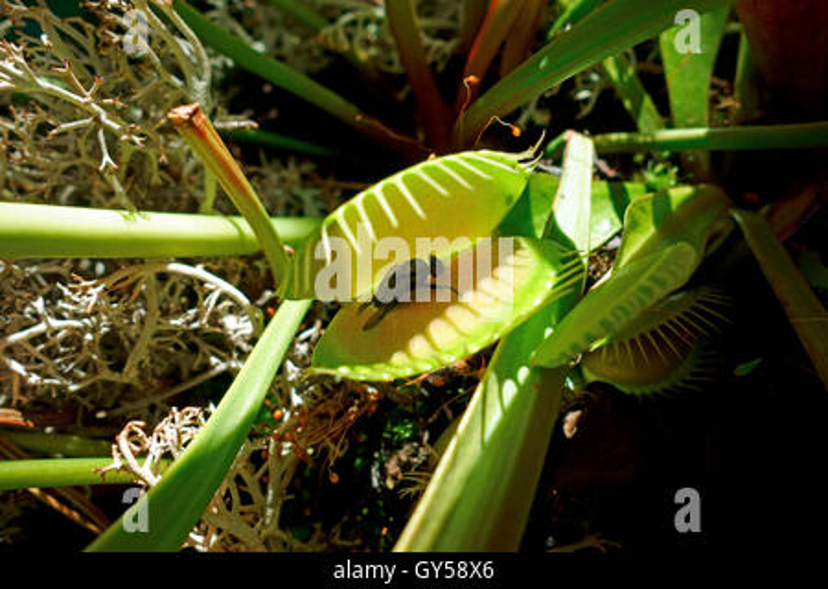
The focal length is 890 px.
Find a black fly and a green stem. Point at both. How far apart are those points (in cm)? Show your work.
Black fly: pixel (403, 288), depth ~ 7.6 cm
Green stem: pixel (230, 183), depth ~ 7.3 cm
Gap across the image ~ 1.6 cm
Depth gap = 7.6 - 7.3 = 0.3 cm
Straight-line distance = sqrt(gap across the image**2 + depth gap**2) = sqrt(1.6**2 + 0.3**2) = 1.6 cm
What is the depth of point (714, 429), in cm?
8.6
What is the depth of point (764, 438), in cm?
8.6
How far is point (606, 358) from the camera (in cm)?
7.8
